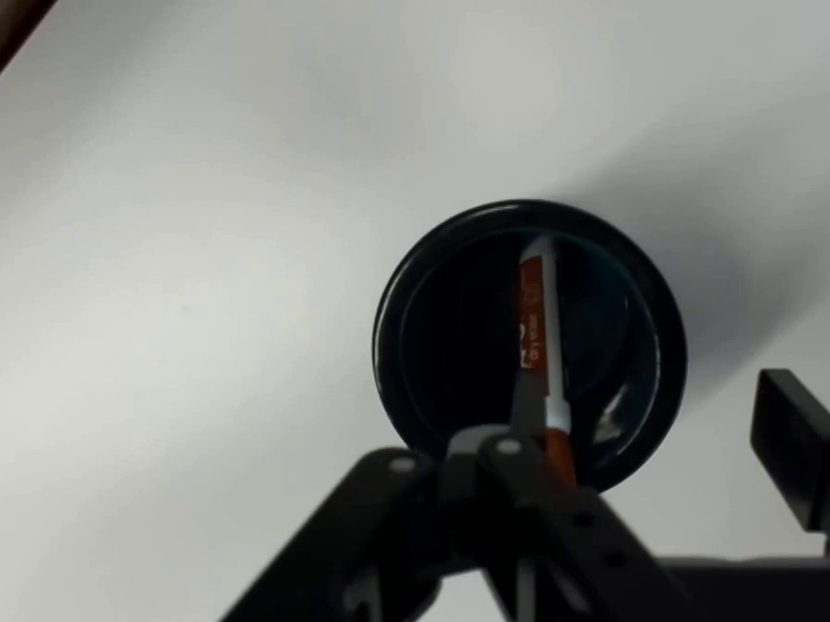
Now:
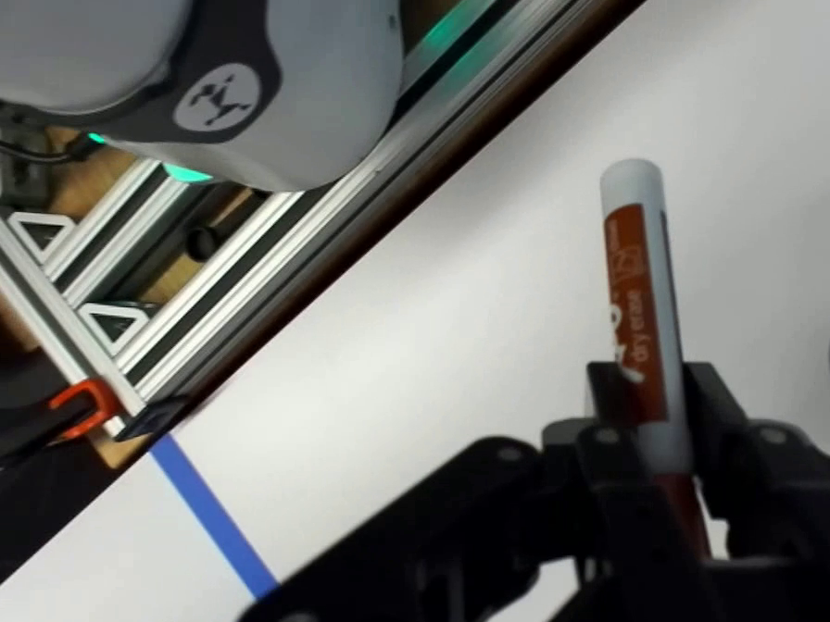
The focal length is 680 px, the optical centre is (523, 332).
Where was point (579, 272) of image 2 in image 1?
[200, 177]
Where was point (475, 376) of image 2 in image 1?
[97, 325]
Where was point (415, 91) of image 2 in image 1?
out of view
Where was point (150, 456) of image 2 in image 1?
out of view
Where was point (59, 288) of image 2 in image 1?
out of view
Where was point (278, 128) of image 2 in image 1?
out of view
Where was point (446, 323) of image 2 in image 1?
[45, 261]
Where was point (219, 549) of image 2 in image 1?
out of view
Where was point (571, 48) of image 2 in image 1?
out of view
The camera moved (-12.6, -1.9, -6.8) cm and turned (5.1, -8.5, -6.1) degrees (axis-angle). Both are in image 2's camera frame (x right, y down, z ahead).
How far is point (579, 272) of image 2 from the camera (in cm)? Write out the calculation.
In image 1: (200, 177)
Lens distortion: small
Without the rotation = (200, 177) rotated by (-5.1, 8.5, 6.1) degrees = (334, 220)
Disparity in x = 334 - 579 = -245 px
Pixels from centre = 334 - 523 = -189 px
Depth = (focal length * move right - pixels from centre * move ahead) / disparity = (680 * (-12.6) - (-189) * (-6.8)) / (-245) = (-8568 - 1285.2) / (-245) = -9853.2 / (-245) = 40.2 cm
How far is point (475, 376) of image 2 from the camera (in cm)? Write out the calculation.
In image 1: (97, 325)
Lens distortion: small
Without the rotation = (97, 325) rotated by (-5.1, 8.5, 6.1) degrees = (226, 347)
Disparity in x = 226 - 475 = -249 px
Pixels from centre = 226 - 523 = -297 px
Depth = (focal length * move right - pixels from centre * move ahead) / disparity = (680 * (-12.6) - (-297) * (-6.8)) / (-249) = (-8568 - 2019.6) / (-249) = -10587.6 / (-249) = 42.5 cm
